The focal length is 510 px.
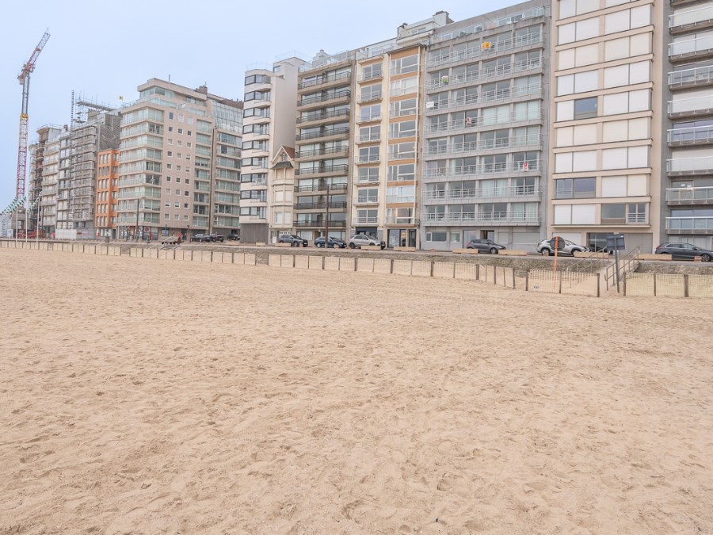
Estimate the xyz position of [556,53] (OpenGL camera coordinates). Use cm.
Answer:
(2094, 2279, -5332)

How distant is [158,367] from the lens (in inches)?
347

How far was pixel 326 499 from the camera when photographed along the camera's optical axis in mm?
4882

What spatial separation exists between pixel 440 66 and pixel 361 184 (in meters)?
17.9

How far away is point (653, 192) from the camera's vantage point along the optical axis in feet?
157

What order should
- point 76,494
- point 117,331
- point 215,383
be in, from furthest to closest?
point 117,331
point 215,383
point 76,494

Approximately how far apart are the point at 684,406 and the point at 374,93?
64927mm

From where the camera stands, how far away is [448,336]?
12.6 metres

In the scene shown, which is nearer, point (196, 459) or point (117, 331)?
point (196, 459)

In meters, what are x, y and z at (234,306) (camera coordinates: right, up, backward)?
(-3.99, -1.19, -16.18)

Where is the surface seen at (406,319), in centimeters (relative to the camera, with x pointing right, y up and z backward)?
(136, -144, -1484)

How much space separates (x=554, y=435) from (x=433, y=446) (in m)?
1.66

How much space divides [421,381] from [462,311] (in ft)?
27.5

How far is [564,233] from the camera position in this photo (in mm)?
52404

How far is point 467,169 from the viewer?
60035 mm

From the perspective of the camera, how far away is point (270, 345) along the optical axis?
36.0ft

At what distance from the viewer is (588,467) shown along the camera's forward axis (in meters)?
5.87

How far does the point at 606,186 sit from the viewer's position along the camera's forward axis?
5002 centimetres

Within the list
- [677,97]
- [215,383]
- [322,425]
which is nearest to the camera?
[322,425]

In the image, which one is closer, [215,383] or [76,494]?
[76,494]

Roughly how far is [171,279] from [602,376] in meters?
20.2

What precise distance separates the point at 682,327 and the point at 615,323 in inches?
68.3

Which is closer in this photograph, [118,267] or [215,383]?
[215,383]
